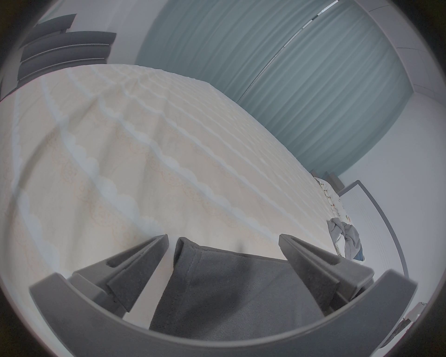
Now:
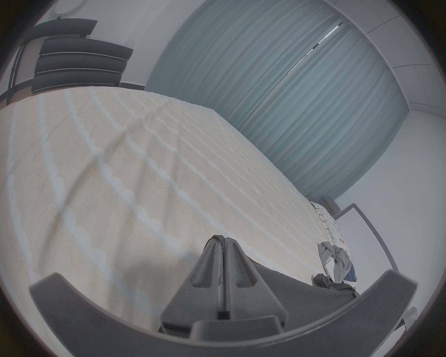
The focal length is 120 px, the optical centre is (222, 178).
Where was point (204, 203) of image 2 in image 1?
[200, 172]
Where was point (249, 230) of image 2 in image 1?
[260, 205]
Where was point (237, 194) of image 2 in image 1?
[241, 162]
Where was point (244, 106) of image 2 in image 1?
[241, 78]
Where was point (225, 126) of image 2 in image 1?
[222, 97]
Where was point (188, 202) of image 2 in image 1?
[177, 171]
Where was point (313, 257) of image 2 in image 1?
[325, 235]
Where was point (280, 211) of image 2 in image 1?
[289, 184]
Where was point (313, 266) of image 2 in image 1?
[326, 244]
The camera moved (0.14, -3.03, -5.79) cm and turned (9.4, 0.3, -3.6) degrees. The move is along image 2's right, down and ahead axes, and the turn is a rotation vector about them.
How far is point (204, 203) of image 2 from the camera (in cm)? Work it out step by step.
Match in image 1: (200, 172)
Lens distortion: small
Without the rotation = (200, 172) rotated by (-9.4, -0.3, 3.6) degrees = (199, 190)
Shift in y = 190 - 203 = -13 px
Pixels from centre = 190 - 178 = 12 px
Depth = (focal length * move down - pixels from centre * move ahead) / shift = (120 * (-3.03) - 12 * (-5.79)) / (-13) = (-363.6 - (-69.48)) / (-13) = -294.12 / (-13) = 22.6 cm
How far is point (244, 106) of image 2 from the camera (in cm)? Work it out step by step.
Match in image 1: (241, 78)
Lens distortion: too large to triangulate
Estimated depth: about 126.3 cm
